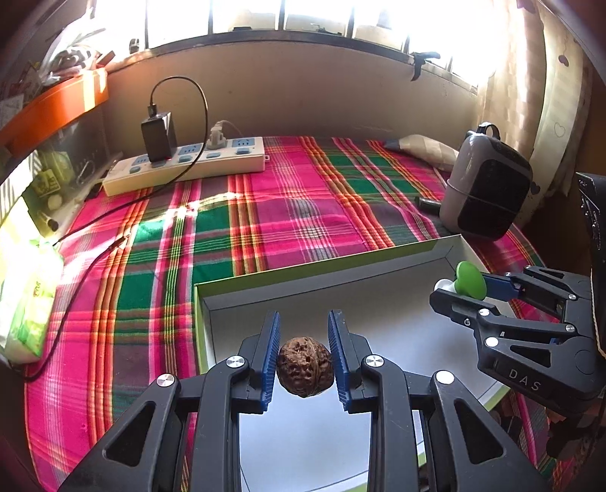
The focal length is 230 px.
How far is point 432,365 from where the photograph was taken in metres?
0.146

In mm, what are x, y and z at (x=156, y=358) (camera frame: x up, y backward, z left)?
(-73, -133, 106)

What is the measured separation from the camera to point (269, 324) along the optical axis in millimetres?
103

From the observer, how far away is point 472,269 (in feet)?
0.460

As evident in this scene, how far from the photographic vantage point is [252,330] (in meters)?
0.157

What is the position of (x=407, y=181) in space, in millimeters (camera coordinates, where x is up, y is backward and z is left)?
(121, -331, -166)

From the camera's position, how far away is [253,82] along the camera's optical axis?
1.173ft

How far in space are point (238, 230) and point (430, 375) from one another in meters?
0.211

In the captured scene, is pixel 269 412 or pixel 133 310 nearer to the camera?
pixel 269 412

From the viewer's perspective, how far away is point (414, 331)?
165 millimetres

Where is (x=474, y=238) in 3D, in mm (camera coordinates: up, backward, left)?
(25, -249, -228)

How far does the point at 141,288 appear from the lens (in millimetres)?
168

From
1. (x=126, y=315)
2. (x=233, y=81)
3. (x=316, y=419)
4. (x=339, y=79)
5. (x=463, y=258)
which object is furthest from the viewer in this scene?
(x=339, y=79)

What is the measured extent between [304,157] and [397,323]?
10.99 inches

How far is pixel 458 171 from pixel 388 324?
18.7cm

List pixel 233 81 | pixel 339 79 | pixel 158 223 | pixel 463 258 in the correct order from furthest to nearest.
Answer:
pixel 339 79, pixel 233 81, pixel 158 223, pixel 463 258

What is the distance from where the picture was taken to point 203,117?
38.0 cm

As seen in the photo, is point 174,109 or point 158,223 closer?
point 158,223

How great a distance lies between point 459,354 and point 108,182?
1.532ft

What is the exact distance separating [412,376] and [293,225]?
0.611 ft

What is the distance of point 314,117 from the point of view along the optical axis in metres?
0.435

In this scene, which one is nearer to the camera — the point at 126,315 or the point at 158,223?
the point at 126,315

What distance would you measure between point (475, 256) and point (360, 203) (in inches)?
5.71
